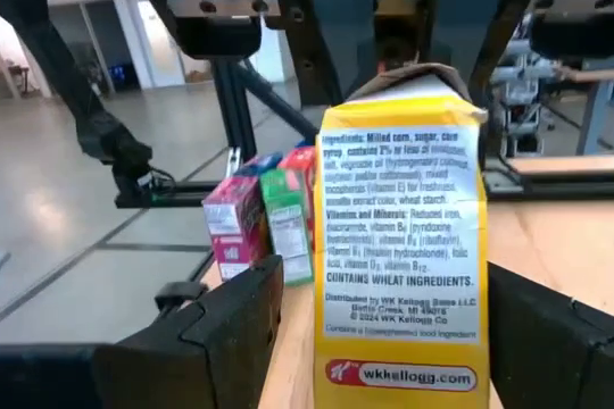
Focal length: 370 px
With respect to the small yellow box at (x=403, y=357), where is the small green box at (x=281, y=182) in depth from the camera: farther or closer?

farther

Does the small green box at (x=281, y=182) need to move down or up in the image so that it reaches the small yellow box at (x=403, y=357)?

down

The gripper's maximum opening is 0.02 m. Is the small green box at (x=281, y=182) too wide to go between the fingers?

yes

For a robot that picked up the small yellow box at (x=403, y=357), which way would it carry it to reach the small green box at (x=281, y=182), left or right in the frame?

left

